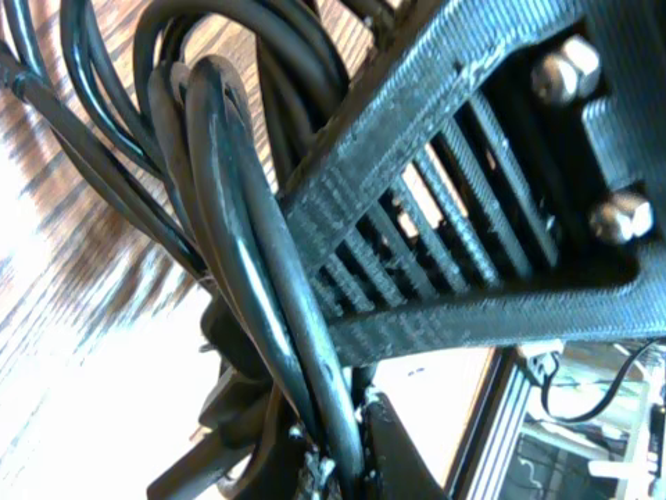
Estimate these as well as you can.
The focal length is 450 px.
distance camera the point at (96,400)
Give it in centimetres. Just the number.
15.1

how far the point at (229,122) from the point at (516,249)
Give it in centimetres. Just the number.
4.7

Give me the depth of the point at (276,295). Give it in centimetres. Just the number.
6.7

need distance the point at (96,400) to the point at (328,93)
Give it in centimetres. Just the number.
13.5

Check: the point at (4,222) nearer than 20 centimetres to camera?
yes

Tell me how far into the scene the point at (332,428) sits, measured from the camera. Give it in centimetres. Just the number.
6.7

